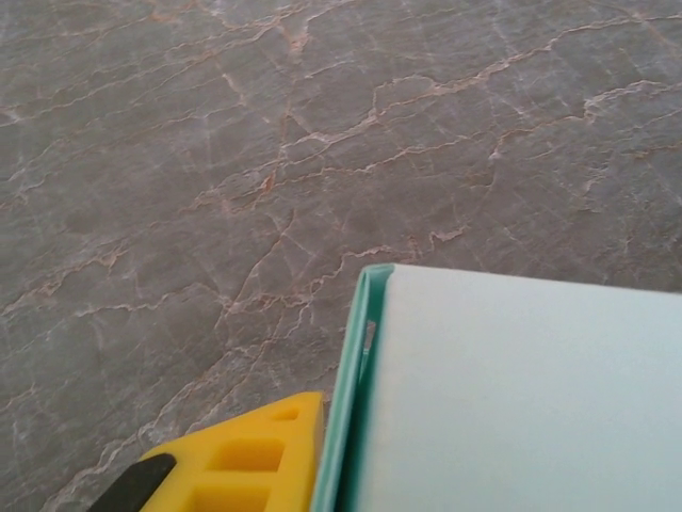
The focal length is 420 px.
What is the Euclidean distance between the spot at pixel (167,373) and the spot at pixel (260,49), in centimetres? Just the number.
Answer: 15.5
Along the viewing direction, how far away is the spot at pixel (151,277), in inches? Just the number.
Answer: 6.3
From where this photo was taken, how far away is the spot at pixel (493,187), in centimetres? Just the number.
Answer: 17.0
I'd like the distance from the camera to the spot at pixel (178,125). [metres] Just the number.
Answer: 0.188
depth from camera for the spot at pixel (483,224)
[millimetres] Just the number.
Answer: 163
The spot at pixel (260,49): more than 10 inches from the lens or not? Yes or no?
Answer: No.
